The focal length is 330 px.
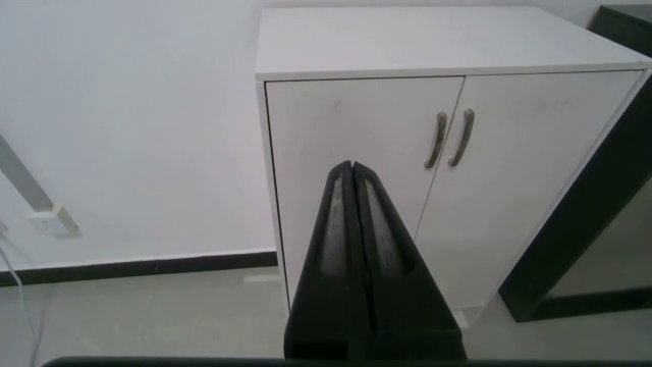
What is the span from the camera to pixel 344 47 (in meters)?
0.408

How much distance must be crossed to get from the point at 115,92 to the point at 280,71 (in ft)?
1.447

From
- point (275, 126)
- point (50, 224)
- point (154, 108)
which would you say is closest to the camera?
point (275, 126)

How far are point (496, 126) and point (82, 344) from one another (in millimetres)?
1056

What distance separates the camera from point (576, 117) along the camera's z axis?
1.476 ft

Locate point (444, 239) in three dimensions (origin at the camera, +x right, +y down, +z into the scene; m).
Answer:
(0.216, 0.092, 0.601)

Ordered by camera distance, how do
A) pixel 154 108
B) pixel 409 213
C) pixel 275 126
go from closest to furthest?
1. pixel 275 126
2. pixel 409 213
3. pixel 154 108

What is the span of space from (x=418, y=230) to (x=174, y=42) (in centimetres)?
52.9

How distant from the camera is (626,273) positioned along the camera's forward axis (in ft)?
2.696

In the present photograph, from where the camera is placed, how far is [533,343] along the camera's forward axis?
0.894 m

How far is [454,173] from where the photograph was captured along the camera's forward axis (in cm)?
49.1

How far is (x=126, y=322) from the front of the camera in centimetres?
88.6

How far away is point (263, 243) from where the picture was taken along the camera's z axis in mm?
952

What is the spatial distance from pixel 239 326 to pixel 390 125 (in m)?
0.720

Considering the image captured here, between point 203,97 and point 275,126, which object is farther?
point 203,97

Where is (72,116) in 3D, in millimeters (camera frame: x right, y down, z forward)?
(-485, -137, 639)

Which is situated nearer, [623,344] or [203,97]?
[203,97]

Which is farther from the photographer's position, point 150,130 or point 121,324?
point 121,324

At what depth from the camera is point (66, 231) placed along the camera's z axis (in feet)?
2.654

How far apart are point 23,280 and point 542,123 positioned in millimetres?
1290

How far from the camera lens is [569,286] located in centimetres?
79.7

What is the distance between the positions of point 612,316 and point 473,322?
1.465 ft

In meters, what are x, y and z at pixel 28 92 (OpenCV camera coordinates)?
(-0.536, -0.173, 0.600)
